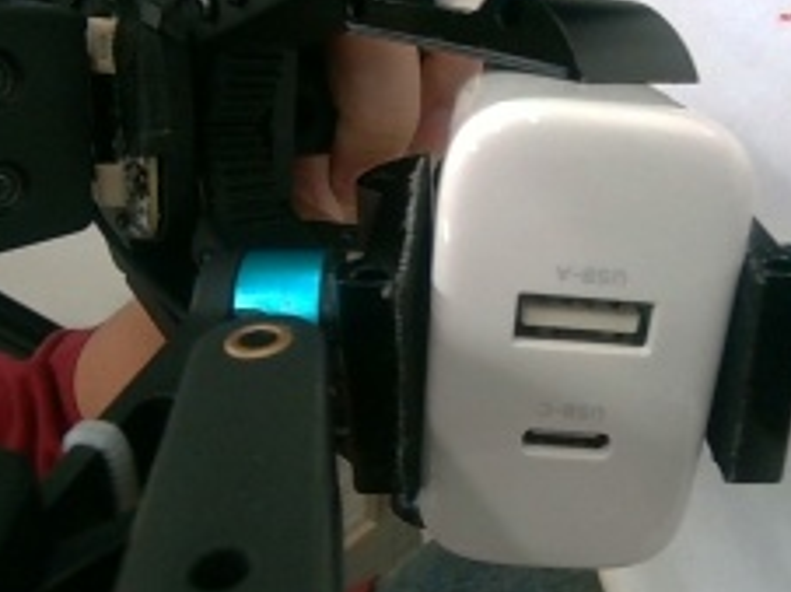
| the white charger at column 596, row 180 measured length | 0.057 metres. |
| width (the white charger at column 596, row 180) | 0.033 metres. |
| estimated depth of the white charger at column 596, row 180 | 0.079 metres. |
